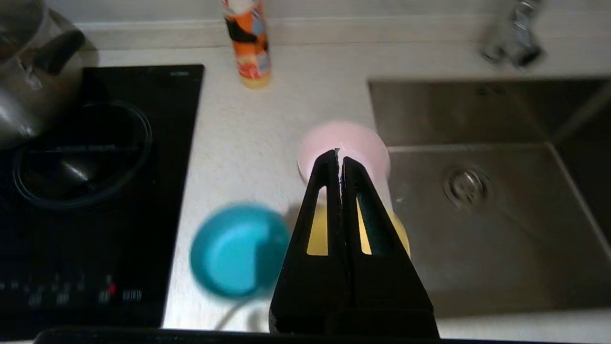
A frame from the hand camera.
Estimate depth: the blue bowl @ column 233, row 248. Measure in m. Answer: Close to 0.382 m.
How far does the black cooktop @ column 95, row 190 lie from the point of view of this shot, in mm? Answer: Close to 420 mm.
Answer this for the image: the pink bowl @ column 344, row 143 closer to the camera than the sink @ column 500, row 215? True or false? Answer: true
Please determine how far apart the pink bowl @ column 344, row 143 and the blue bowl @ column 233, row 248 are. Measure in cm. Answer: Roughly 21.3 cm.
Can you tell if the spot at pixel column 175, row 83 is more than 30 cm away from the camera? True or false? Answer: true
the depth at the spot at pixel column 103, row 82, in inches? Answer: The spot at pixel column 103, row 82 sits about 20.6 in away.
